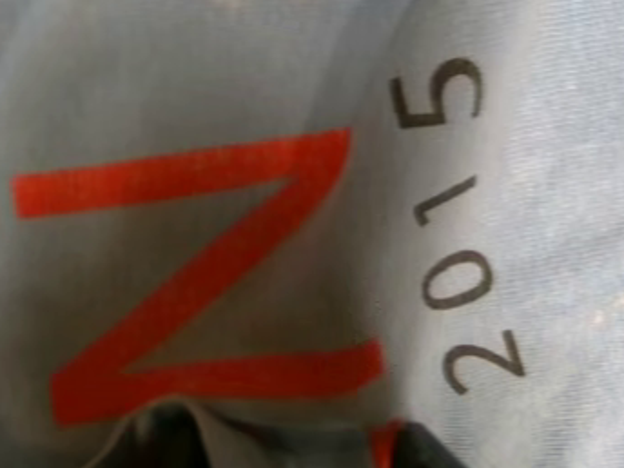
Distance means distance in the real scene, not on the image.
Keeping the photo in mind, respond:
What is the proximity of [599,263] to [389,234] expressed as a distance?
0.120 ft

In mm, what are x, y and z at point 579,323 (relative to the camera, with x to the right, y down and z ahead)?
(46, 15, 102)

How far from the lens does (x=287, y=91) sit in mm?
93

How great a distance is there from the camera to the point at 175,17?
91mm

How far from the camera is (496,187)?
9.7cm

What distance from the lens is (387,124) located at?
0.310ft

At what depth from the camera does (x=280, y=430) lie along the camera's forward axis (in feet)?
0.326

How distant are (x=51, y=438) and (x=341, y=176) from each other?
6.7 cm

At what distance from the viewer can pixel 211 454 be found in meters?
0.094

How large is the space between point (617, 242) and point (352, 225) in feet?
0.148

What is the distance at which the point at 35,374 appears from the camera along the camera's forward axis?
9.8 centimetres

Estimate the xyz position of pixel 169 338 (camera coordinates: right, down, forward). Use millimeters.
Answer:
(-24, 17, 98)

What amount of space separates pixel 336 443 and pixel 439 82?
2.44 inches

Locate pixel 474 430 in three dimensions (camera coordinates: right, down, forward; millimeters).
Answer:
(29, 35, 105)

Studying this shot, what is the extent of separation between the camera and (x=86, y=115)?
0.093 metres

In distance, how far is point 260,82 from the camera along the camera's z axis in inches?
3.66

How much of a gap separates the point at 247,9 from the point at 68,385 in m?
0.068

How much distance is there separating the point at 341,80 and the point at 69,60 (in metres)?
0.043
